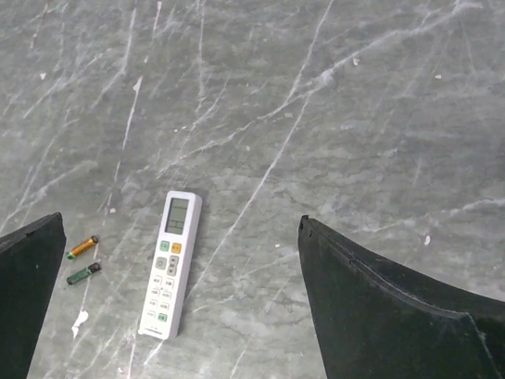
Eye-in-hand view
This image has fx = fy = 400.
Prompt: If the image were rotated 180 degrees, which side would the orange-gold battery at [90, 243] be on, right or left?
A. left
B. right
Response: B

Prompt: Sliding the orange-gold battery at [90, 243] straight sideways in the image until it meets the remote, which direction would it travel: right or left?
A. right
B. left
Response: A

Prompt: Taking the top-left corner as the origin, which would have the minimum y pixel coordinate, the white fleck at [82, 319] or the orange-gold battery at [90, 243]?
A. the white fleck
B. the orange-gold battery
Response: B

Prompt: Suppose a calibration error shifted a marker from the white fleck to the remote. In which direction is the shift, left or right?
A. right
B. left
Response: A

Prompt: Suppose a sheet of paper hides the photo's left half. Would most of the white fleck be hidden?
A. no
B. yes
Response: B

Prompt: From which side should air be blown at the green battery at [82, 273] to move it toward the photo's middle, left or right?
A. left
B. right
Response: A

